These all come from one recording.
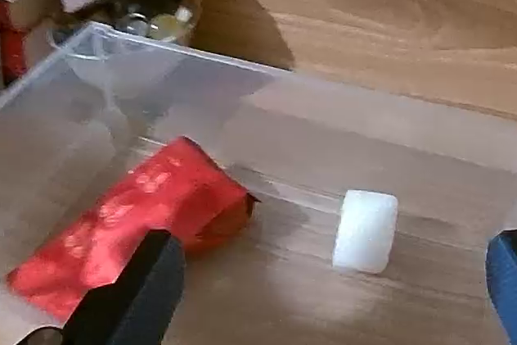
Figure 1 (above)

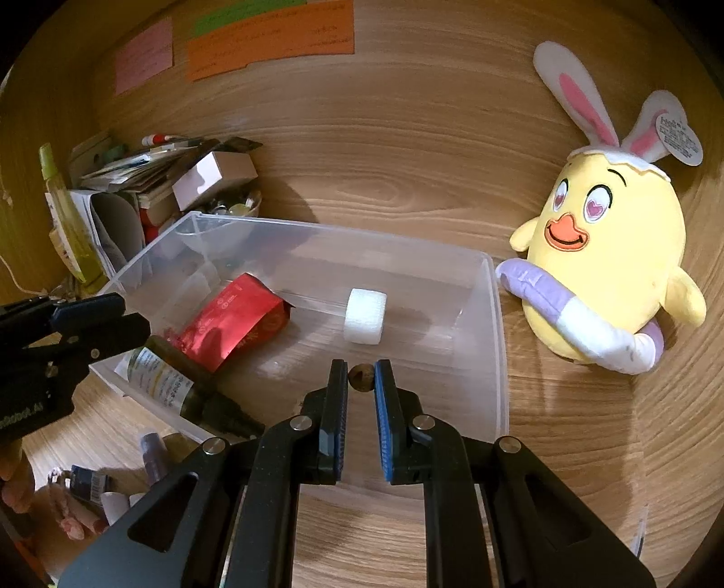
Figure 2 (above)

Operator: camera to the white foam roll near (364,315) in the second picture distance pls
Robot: That's 18.6 centimeters.
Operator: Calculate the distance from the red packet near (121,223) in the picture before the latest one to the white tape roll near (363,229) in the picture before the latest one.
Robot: About 11.9 centimeters apart.
